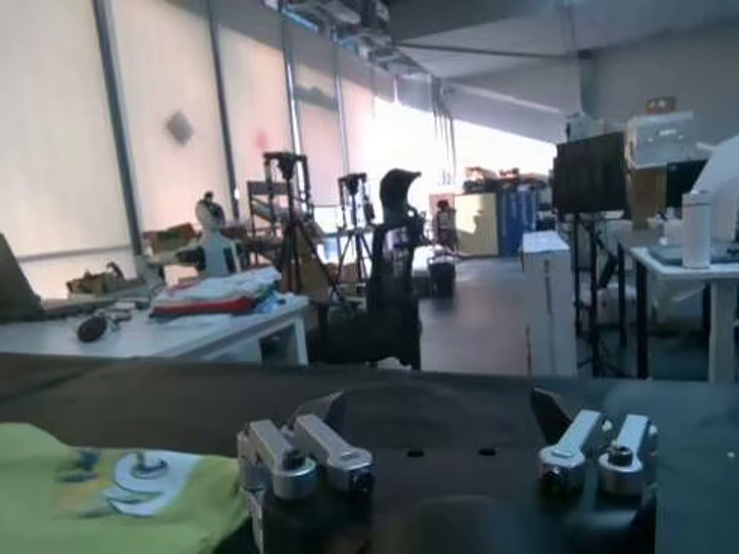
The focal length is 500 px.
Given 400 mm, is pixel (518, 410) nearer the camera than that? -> No.
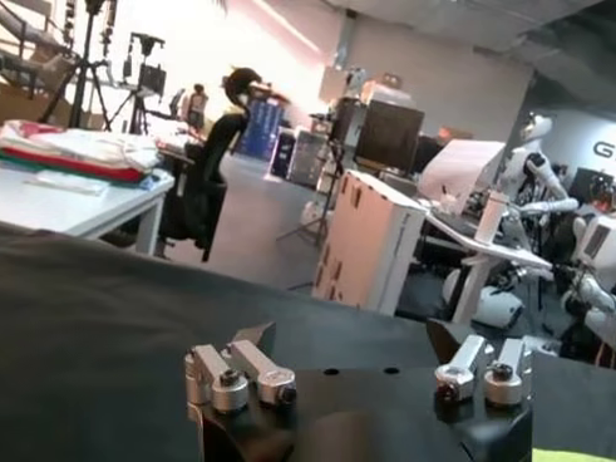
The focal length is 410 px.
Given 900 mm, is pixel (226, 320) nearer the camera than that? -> Yes.
